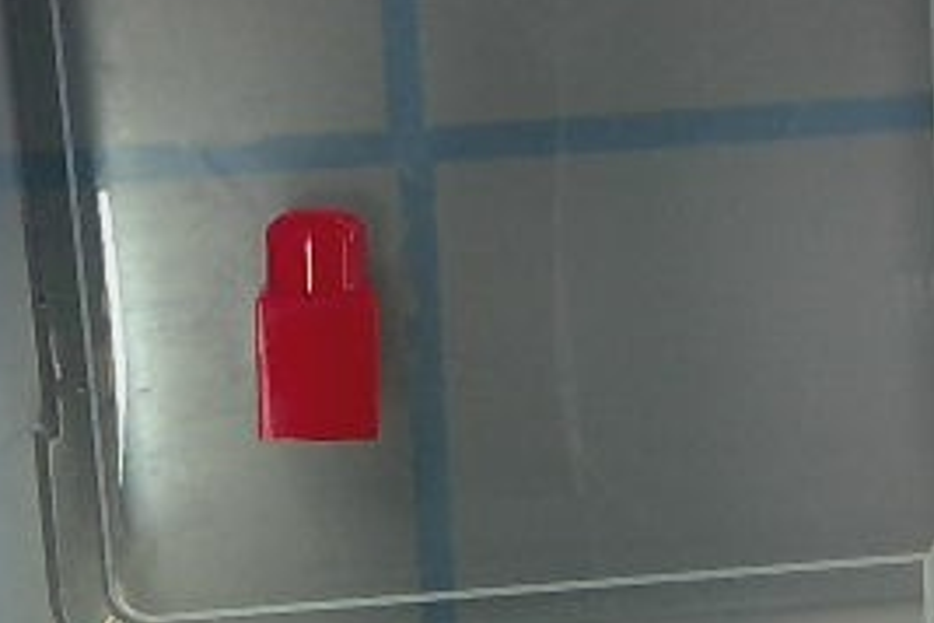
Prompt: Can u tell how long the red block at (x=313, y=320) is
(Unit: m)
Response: It comes to about 0.058 meters.

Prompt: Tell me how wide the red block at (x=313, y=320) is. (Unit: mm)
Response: Roughly 31 millimeters.

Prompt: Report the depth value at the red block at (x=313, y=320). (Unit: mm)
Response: 409 millimeters, roughly.

